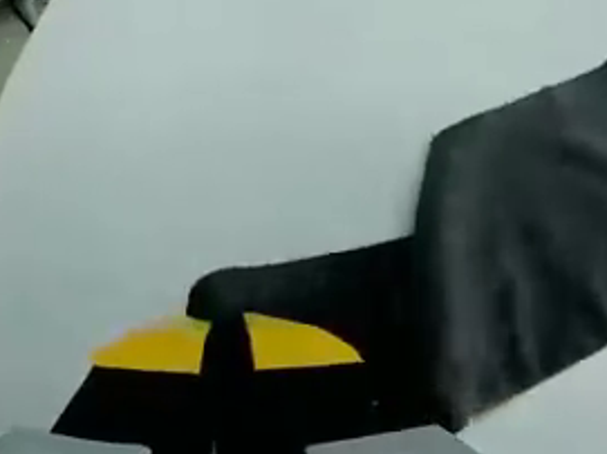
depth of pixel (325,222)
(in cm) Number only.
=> 18.2
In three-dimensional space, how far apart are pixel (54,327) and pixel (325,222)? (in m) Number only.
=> 0.107
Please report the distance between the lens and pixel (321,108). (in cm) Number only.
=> 21.5
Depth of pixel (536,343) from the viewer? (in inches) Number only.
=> 6.1
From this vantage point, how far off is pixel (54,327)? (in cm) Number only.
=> 15.0
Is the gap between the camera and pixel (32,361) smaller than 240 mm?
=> Yes
